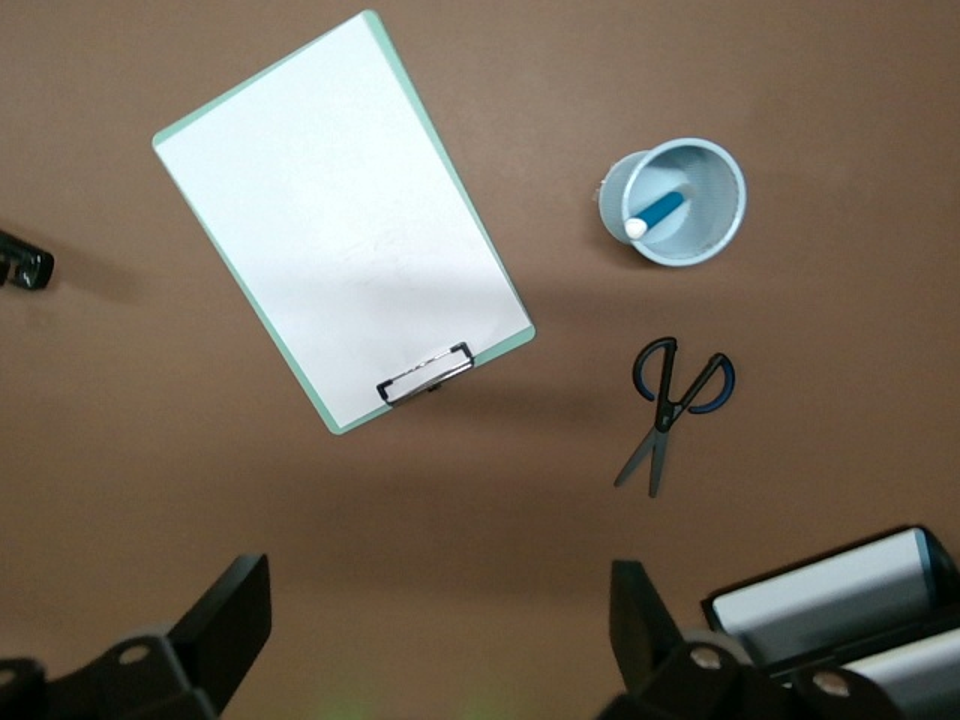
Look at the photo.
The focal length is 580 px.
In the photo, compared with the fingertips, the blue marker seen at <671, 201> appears higher.
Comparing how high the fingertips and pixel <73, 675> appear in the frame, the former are higher.
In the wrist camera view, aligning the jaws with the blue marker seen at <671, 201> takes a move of 16.2 cm right and 15.2 cm up.
